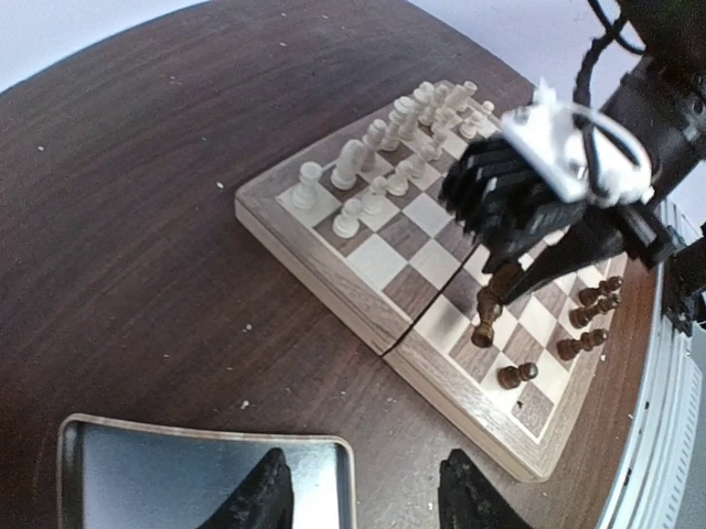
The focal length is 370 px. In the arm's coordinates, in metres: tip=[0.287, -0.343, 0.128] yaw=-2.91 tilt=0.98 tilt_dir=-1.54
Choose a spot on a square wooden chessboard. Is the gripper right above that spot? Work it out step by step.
Square wooden chessboard: at (403, 281)
Going straight down, the gripper lands at: (305, 466)
Offset right in the picture ≈ 0.051 m
Offset up in the picture ≈ 0.114 m
Picture right, in the arm's axes = (cos(yaw), sin(yaw)) = (cos(-2.91), sin(-2.91)) = (-0.973, -0.230)
Picture up, in the arm's axes = (-sin(yaw), cos(yaw)) = (0.230, -0.973)
Move = offset right * picture right + offset up * picture up = 0.051 * (-0.973, -0.230) + 0.114 * (0.230, -0.973) = (-0.023, -0.123) m
Target = tip + move = (0.287, -0.343) + (-0.023, -0.123) = (0.264, -0.466) m
Length of the move = sqrt((-0.023)^2 + (-0.123)^2) = 0.125 m
Lined up (within 0.02 m)? 0.125 >= 0.02, so no
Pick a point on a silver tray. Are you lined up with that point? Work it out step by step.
Silver tray: at (128, 474)
Going straight down, the gripper lands at: (305, 466)
Offset right in the picture ≈ -0.103 m
Offset up in the picture ≈ -0.020 m
Picture right, in the arm's axes = (cos(yaw), sin(yaw)) = (cos(-2.91), sin(-2.91)) = (-0.973, -0.230)
Picture up, in the arm's axes = (-sin(yaw), cos(yaw)) = (0.230, -0.973)
Move = offset right * picture right + offset up * picture up = -0.103 * (-0.973, -0.230) + (-0.020) * (0.230, -0.973) = (0.096, 0.043) m
Target = tip + move = (0.287, -0.343) + (0.096, 0.043) = (0.383, -0.300) m
Length of the move = sqrt(0.096^2 + 0.043^2) = 0.105 m
Lined up (within 0.02 m)? 0.105 >= 0.02, so no
